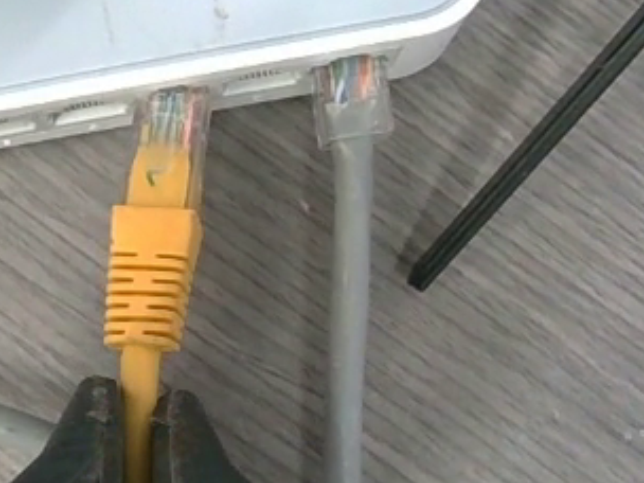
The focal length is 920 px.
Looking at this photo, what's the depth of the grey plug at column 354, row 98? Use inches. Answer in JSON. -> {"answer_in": 6.0}
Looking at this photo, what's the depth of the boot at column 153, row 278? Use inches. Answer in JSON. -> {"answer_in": 5.1}
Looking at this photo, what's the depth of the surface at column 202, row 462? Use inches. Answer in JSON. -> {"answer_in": 4.1}
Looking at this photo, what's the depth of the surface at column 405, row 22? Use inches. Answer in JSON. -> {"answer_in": 5.7}
